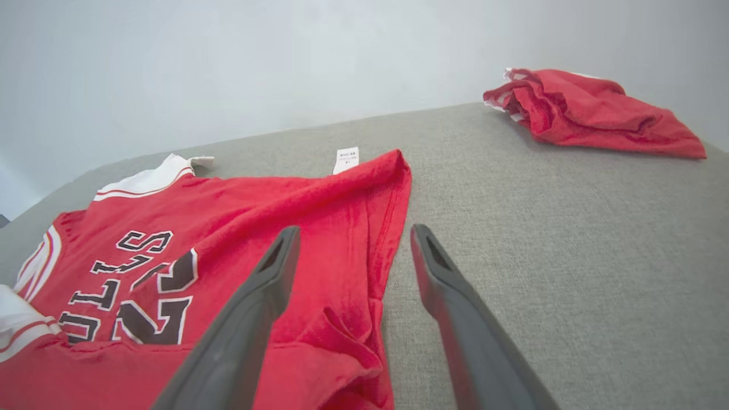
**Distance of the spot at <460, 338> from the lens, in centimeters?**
Estimated at 6.5 centimeters.

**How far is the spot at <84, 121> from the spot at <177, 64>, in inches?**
About 14.7 inches.

